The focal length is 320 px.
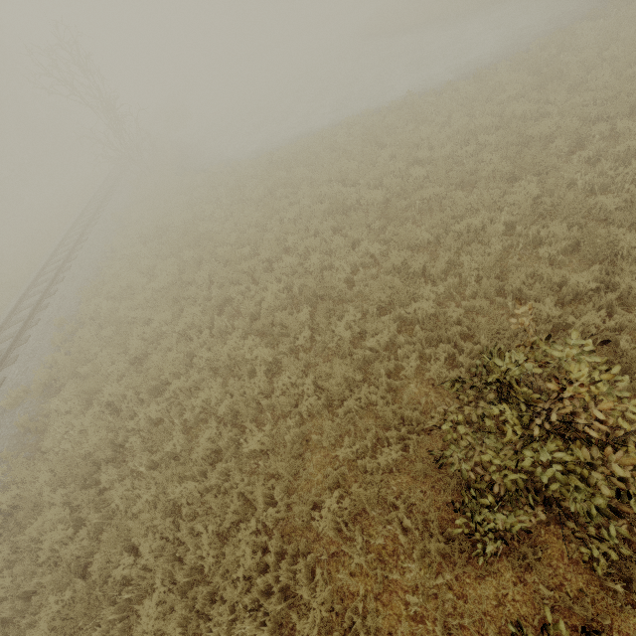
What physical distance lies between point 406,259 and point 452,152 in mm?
5187

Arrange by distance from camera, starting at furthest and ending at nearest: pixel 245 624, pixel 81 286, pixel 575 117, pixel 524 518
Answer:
pixel 81 286, pixel 575 117, pixel 245 624, pixel 524 518

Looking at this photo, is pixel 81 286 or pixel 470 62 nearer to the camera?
pixel 81 286

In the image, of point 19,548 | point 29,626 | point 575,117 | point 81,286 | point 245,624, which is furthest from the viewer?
point 81,286

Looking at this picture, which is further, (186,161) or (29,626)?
(186,161)

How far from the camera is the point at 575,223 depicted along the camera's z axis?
6.66 m

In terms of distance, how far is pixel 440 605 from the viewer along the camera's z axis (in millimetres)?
3715

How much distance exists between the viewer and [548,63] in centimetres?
1146

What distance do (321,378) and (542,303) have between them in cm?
433

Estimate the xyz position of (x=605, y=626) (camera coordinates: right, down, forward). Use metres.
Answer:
(2.97, 3.19, 3.29)

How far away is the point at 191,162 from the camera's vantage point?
76.4 ft

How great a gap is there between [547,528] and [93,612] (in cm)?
659

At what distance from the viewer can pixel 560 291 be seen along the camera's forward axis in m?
5.95

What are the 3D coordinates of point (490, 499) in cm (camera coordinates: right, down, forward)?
(173, 182, 319)

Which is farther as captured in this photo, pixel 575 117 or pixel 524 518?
pixel 575 117

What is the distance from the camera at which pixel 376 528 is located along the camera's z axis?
4285mm

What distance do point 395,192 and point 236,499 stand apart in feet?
30.0

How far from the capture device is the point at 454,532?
3.55 meters

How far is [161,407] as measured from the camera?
7305 millimetres
